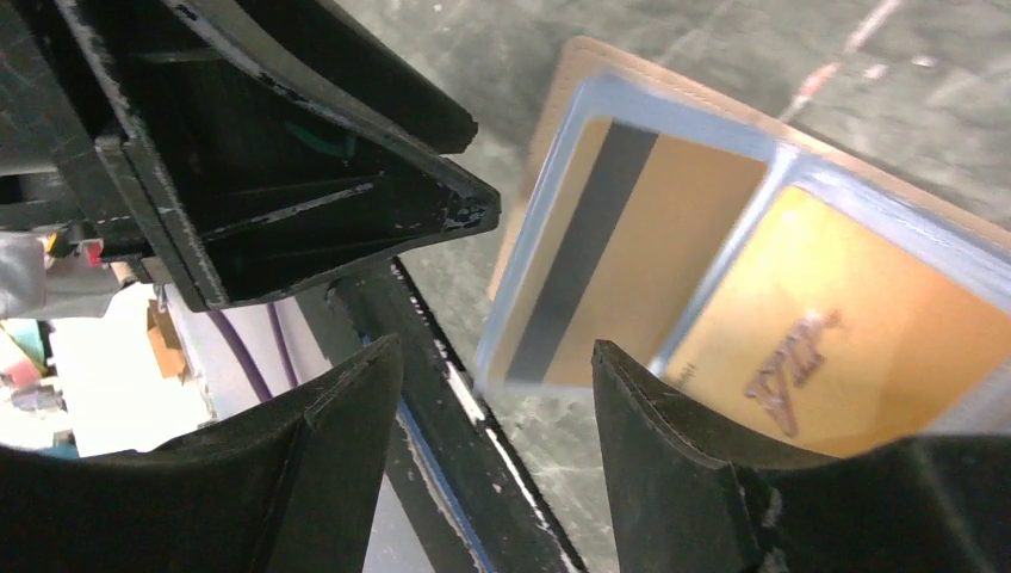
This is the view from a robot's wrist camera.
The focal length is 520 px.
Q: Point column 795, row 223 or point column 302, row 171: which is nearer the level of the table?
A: point column 795, row 223
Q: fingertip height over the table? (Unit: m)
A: 0.055
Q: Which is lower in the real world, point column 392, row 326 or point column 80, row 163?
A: point column 392, row 326
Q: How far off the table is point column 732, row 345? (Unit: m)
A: 0.017
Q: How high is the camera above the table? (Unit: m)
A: 0.149
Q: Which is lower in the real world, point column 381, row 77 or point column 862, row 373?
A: point column 862, row 373
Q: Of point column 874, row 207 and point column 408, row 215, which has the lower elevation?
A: point column 874, row 207
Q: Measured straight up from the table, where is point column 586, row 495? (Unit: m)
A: 0.000
